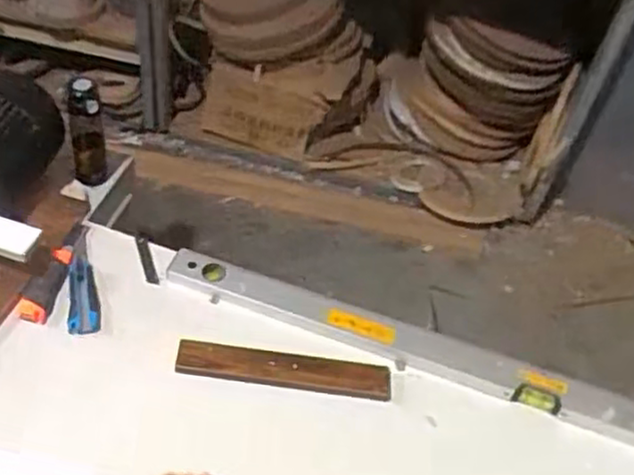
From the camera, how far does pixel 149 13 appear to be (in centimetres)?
245.9

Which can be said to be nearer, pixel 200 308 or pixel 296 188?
pixel 200 308

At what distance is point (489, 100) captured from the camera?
102.74 inches

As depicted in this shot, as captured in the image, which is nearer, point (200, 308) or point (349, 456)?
point (349, 456)

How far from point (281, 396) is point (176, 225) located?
1.660 metres

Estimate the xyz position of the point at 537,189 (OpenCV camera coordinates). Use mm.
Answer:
(623, -128, 2280)

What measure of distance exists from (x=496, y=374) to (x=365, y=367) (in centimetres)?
15.9

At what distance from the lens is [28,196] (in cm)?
108.2

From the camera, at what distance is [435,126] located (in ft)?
8.843

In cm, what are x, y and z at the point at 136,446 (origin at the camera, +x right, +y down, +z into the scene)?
(-22.5, 26.2, 83.8)

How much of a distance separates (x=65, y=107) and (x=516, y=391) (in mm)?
976

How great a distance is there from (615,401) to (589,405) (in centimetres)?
2.9

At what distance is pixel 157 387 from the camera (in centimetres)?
86.9

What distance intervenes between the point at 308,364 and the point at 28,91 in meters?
0.849

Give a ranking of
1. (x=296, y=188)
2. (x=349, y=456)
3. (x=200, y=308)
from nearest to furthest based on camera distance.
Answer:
(x=349, y=456), (x=200, y=308), (x=296, y=188)

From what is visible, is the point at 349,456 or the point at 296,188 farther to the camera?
the point at 296,188

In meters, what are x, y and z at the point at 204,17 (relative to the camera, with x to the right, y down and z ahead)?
(-0.394, -0.737, 2.448)

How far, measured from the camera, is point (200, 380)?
875 millimetres

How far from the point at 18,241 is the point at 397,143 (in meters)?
1.911

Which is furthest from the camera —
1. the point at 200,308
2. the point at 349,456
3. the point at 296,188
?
the point at 296,188

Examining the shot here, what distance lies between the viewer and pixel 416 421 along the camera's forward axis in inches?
34.99

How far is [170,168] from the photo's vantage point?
264.2cm

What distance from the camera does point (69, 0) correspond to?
2475mm
